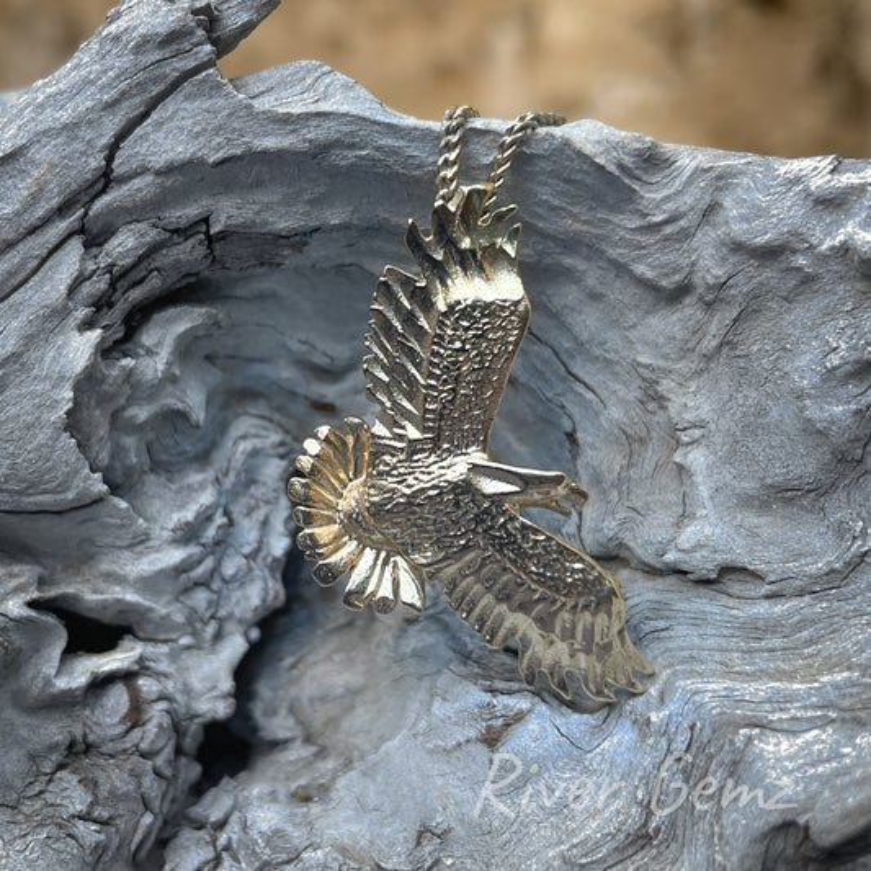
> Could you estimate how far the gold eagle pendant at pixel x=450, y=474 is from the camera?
That's 11.8 centimetres.
